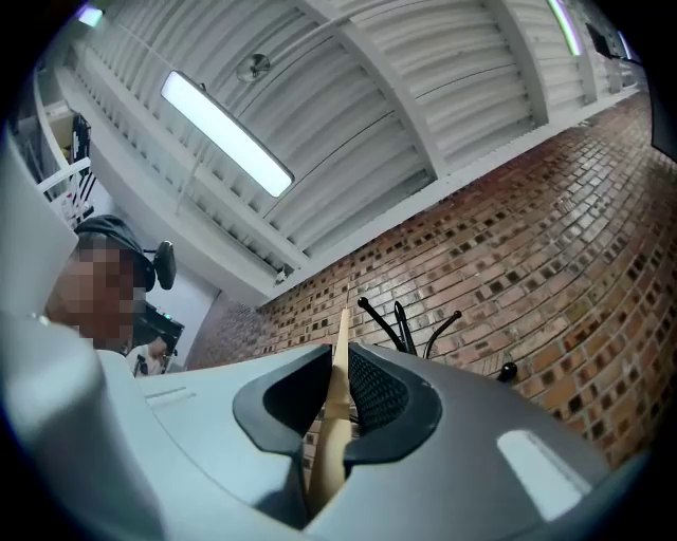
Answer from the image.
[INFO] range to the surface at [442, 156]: 92.9 centimeters
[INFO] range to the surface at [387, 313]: 69.8 centimeters
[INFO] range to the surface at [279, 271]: 191.0 centimeters
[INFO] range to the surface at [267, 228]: 143.4 centimeters
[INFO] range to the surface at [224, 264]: 136.1 centimeters
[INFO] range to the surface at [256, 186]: 123.2 centimeters
